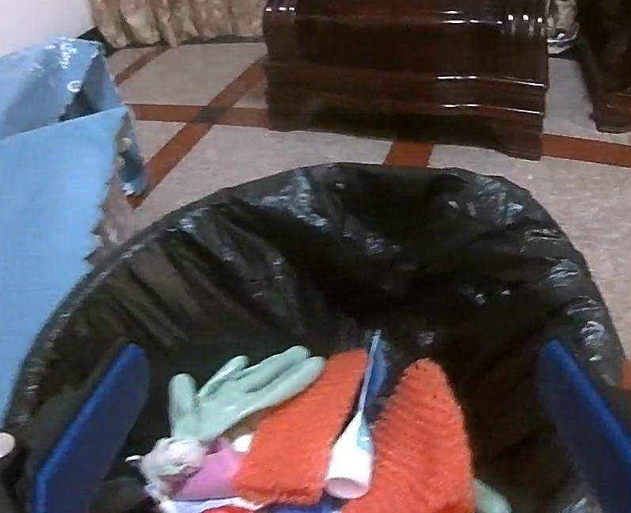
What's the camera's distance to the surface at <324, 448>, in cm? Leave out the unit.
29.0

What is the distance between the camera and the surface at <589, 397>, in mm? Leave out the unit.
84

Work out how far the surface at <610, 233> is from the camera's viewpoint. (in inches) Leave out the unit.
37.7

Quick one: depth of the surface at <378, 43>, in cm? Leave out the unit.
116.4

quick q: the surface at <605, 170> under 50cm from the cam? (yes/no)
no

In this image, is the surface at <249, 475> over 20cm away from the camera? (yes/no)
yes

